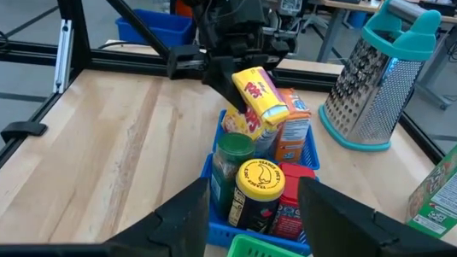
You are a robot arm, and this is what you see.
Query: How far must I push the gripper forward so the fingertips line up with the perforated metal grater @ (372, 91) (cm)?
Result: 36.9cm
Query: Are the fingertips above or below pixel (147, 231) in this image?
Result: Above
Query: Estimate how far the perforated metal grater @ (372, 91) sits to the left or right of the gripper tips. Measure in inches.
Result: 9.2in to the right
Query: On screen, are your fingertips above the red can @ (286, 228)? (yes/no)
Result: Yes
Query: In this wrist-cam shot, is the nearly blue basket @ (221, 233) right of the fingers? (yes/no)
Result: No
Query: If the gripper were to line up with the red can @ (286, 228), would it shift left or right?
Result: Right
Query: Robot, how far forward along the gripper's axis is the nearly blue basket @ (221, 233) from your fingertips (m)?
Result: 0.159m
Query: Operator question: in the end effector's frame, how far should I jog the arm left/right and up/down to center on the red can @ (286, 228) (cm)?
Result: 5.9cm to the right and 14.9cm down
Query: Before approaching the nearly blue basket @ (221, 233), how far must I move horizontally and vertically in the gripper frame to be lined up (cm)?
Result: 1.6cm to the left and 14.9cm down
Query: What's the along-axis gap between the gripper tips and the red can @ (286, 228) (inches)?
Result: 6.6in
